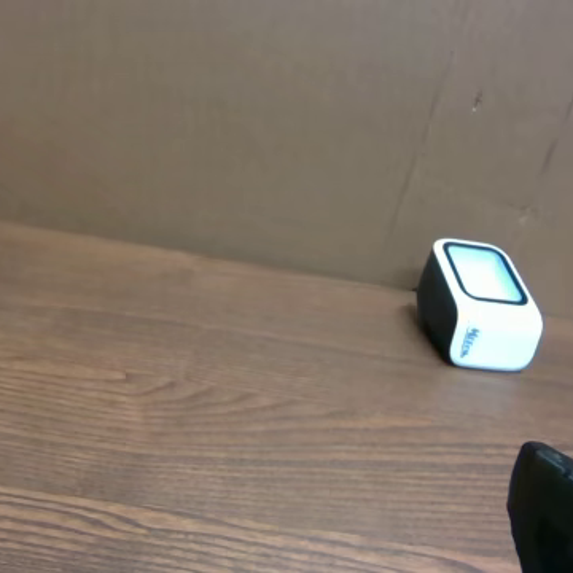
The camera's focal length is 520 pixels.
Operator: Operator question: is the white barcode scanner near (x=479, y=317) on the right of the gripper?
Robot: yes
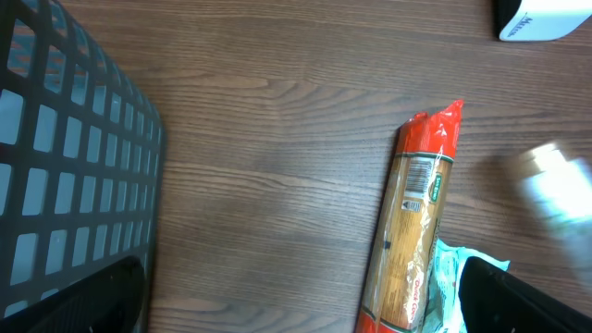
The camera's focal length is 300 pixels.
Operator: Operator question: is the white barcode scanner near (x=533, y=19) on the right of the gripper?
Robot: yes
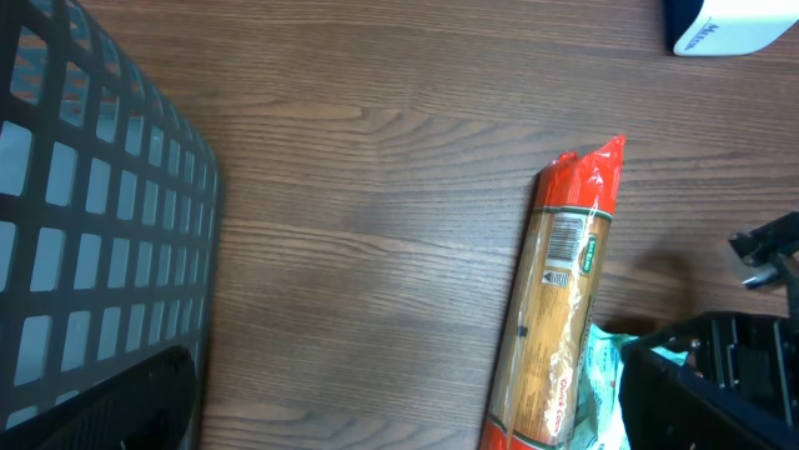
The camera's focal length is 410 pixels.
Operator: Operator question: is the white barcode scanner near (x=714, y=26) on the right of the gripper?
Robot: yes
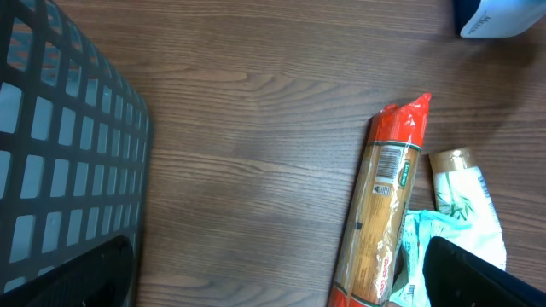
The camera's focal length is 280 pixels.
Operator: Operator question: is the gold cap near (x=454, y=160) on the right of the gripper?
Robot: yes
